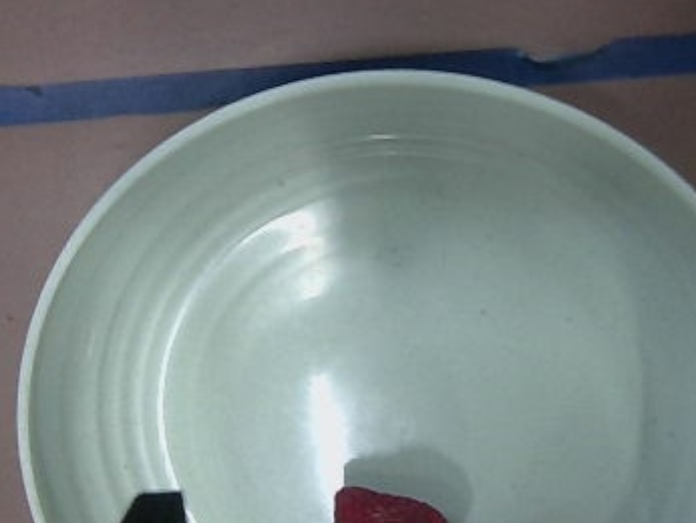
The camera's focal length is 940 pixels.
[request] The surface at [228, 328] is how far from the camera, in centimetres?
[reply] 25.3 centimetres
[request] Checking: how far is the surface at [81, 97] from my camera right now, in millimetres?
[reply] 249 millimetres
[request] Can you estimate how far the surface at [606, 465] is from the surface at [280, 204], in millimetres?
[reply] 112 millimetres
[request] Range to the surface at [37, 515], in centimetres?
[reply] 25.0 centimetres
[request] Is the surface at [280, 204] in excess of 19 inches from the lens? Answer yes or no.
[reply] no
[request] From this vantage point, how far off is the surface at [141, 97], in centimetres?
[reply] 24.7 centimetres
